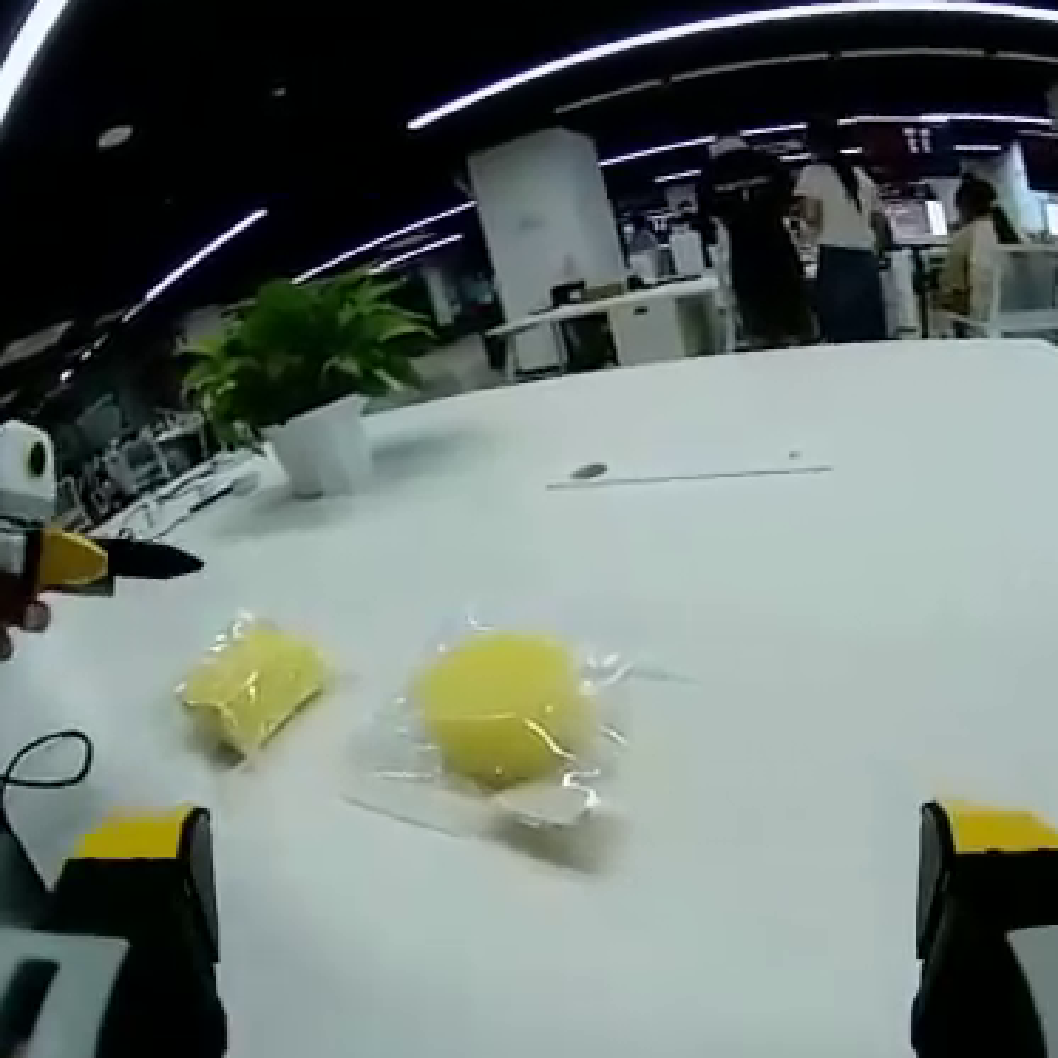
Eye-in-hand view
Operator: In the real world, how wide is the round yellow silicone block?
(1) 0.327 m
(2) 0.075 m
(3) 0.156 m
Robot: 2
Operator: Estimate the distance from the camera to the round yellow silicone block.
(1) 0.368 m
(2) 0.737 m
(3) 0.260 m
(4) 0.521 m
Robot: 3
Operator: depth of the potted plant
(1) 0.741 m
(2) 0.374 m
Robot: 1
